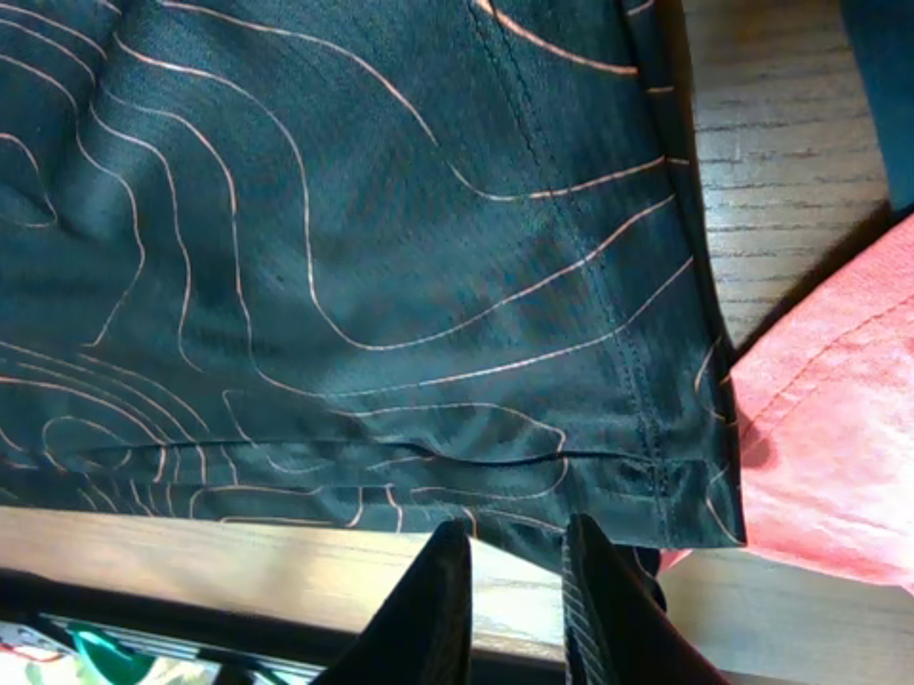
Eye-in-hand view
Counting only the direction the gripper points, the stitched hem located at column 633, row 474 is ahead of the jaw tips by 5.6 centimetres.
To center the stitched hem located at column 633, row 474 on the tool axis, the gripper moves 3.0 centimetres to the right and 2.4 centimetres down.
